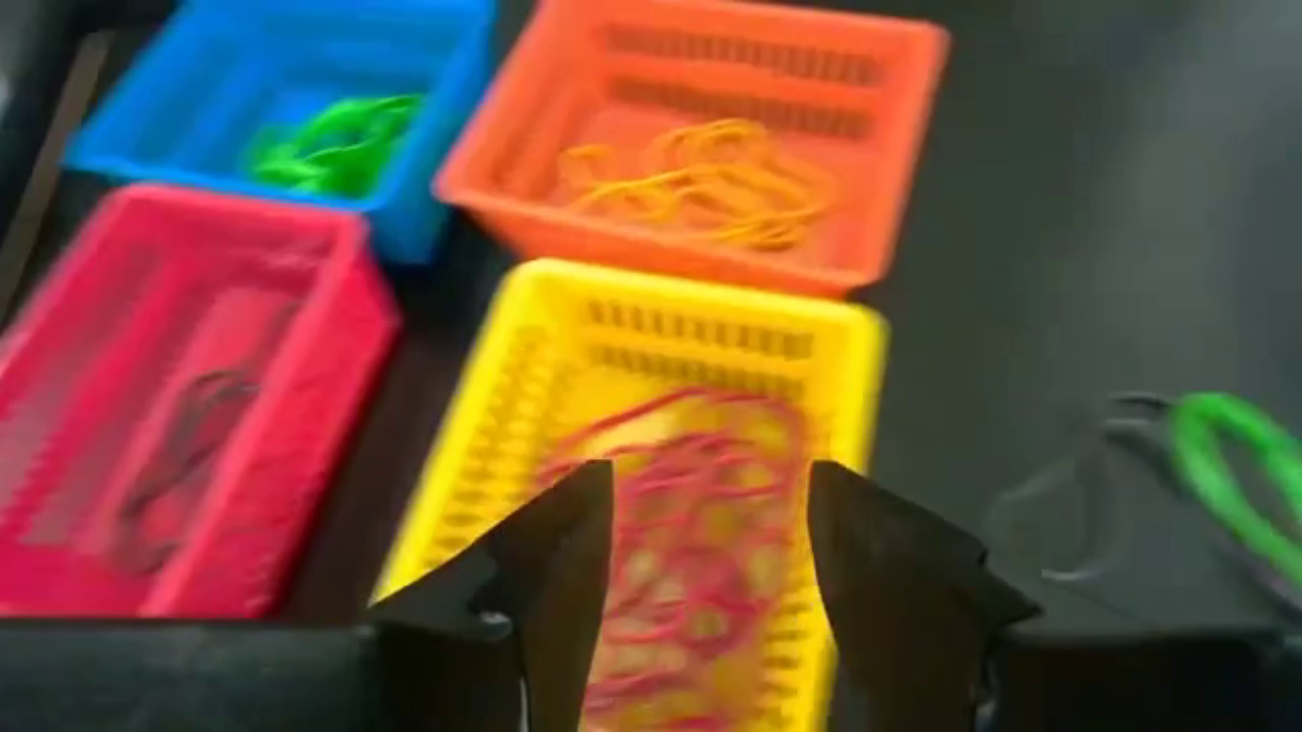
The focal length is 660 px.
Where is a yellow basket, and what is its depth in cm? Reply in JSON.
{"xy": [603, 336], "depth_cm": 23.5}
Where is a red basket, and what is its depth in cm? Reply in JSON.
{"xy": [196, 344], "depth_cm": 28.5}
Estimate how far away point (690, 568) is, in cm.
21.7
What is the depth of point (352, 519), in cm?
24.8
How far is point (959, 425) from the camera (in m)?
0.23
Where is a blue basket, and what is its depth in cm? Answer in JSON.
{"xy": [251, 62], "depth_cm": 32.8}
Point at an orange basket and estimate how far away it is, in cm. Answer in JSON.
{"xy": [625, 70], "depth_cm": 29.2}
